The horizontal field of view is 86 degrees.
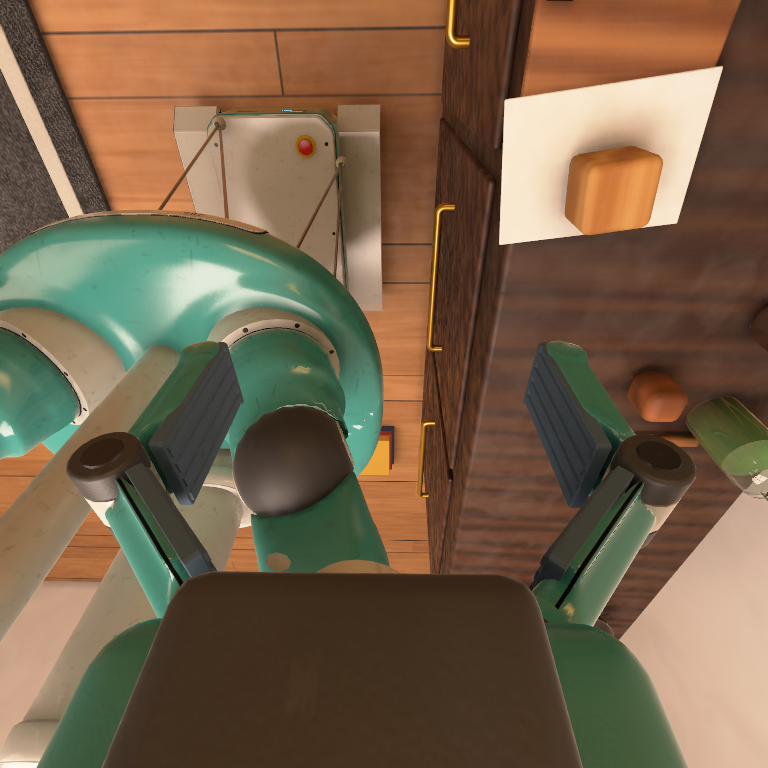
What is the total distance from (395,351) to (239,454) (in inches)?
48.44

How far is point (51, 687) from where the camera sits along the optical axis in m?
0.400

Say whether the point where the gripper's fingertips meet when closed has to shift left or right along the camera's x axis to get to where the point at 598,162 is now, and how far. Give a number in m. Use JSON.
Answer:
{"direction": "right", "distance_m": 0.181}

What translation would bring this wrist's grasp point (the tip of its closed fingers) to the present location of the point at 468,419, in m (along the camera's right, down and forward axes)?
(0.138, 0.062, 0.534)

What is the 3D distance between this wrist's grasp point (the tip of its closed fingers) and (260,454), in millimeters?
236

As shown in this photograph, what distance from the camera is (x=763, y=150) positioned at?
0.393 metres

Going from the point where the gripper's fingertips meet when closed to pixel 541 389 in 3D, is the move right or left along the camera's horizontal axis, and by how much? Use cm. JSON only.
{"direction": "right", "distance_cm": 4.8}

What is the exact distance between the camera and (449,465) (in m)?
0.807

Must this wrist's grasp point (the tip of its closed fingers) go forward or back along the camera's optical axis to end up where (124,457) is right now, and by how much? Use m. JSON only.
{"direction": "back", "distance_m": 0.046}

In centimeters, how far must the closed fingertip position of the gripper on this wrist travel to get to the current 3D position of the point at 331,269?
105.8

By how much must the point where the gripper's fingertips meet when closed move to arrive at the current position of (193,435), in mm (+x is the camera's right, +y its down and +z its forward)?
(-49, 18, -28)

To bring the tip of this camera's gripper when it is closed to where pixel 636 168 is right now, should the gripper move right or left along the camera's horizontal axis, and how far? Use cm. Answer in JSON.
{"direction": "right", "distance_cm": 20.9}

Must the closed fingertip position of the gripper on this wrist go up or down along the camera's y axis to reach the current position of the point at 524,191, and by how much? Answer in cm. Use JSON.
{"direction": "up", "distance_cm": 18.6}

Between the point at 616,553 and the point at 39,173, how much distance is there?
1.645m

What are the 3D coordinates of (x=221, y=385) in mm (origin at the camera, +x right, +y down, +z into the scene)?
(-49, 0, 124)

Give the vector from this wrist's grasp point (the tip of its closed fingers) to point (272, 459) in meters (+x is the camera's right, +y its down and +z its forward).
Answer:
(-0.090, 0.065, 0.199)

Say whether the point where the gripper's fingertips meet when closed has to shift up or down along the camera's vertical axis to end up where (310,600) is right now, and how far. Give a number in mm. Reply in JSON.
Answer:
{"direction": "down", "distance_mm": 22}

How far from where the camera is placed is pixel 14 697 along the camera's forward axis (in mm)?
2247

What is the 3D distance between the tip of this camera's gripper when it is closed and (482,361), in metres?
0.452

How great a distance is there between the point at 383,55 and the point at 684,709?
232.3 cm
